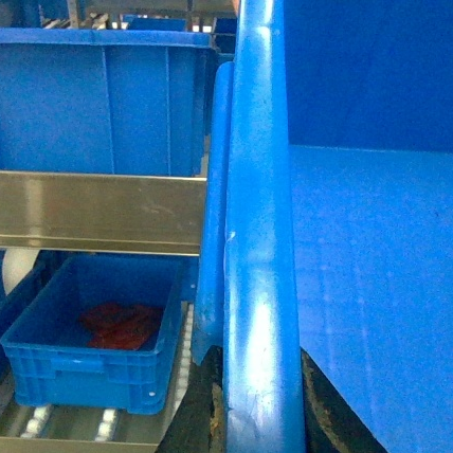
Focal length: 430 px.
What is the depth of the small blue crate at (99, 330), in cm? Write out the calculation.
Real size ≈ 32.1 cm
Edge pixels: (14, 324), (178, 337)
Size in pixels = √((178 − 14)² + (337 − 324)²) = 165 px
Depth = focal length × real size ÷ size in pixels = 430 × 32.1 ÷ 165 = 83.7 cm
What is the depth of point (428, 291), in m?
0.265
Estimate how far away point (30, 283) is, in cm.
95.3
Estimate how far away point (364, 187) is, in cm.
29.9
